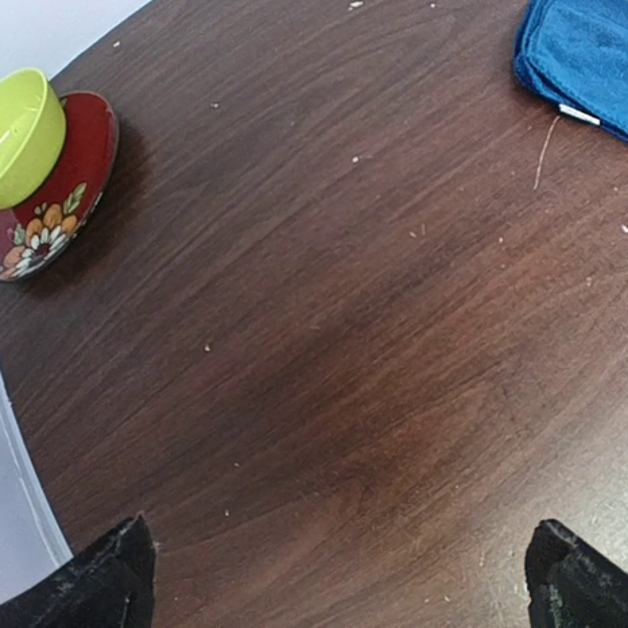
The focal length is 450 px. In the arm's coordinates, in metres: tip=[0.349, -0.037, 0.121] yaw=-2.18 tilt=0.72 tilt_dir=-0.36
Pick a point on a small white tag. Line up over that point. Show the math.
Small white tag: at (568, 109)
Spot straight below the gripper: (390, 496)
Gap right in the picture: about 0.110 m
Gap up in the picture: about 0.197 m
Picture right, in the arm's axes = (cos(yaw), sin(yaw)) = (cos(-2.18), sin(-2.18)) = (-0.572, -0.820)
Picture up, in the arm's axes = (-sin(yaw), cos(yaw)) = (0.820, -0.572)
Move = gap right * picture right + gap up * picture up = 0.110 * (-0.572, -0.820) + 0.197 * (0.820, -0.572) = (0.099, -0.203) m
Target = tip + move = (0.349, -0.037) + (0.099, -0.203) = (0.448, -0.240) m
Distance to move = sqrt(0.099^2 + (-0.203)^2) = 0.226 m
Lined up before moving (within 0.02 m)? 0.226 >= 0.02, so no
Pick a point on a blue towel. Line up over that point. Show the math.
Blue towel: at (627, 69)
Spot straight below the gripper: (390, 496)
Gap right in the picture: about 0.166 m
Gap up in the picture: about 0.238 m
Picture right, in the arm's axes = (cos(yaw), sin(yaw)) = (cos(-2.18), sin(-2.18)) = (-0.572, -0.820)
Picture up, in the arm's axes = (-sin(yaw), cos(yaw)) = (0.820, -0.572)
Move = gap right * picture right + gap up * picture up = 0.166 * (-0.572, -0.820) + 0.238 * (0.820, -0.572) = (0.100, -0.272) m
Target = tip + move = (0.349, -0.037) + (0.100, -0.272) = (0.449, -0.309) m
Distance to move = sqrt(0.100^2 + (-0.272)^2) = 0.290 m
Lined up before moving (within 0.02 m)? 0.290 >= 0.02, so no
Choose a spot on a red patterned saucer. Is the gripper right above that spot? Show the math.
Red patterned saucer: at (19, 240)
Spot straight below the gripper: (390, 496)
Gap right in the picture: about -0.259 m
Gap up in the picture: about 0.152 m
Picture right, in the arm's axes = (cos(yaw), sin(yaw)) = (cos(-2.18), sin(-2.18)) = (-0.572, -0.820)
Picture up, in the arm's axes = (-sin(yaw), cos(yaw)) = (0.820, -0.572)
Move = gap right * picture right + gap up * picture up = -0.259 * (-0.572, -0.820) + 0.152 * (0.820, -0.572) = (0.273, 0.125) m
Target = tip + move = (0.349, -0.037) + (0.273, 0.125) = (0.622, 0.088) m
Distance to move = sqrt(0.273^2 + 0.125^2) = 0.300 m
Lined up (within 0.02 m)? 0.300 >= 0.02, so no
